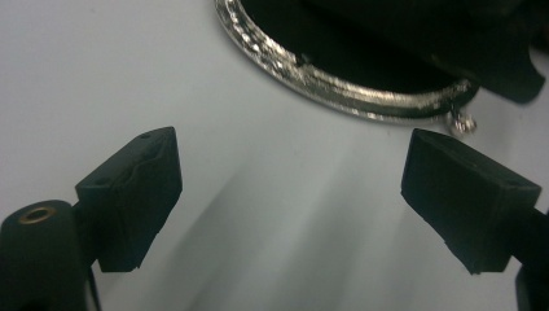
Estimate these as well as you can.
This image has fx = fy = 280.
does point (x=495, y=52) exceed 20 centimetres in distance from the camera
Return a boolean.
false
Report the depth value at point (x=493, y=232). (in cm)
~6.6 centimetres
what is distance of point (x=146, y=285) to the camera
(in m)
~0.099 metres
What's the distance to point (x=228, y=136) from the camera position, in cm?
~13.7 centimetres
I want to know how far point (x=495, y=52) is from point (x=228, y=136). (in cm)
~13.4 centimetres
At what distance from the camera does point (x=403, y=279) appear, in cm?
~11.0 centimetres
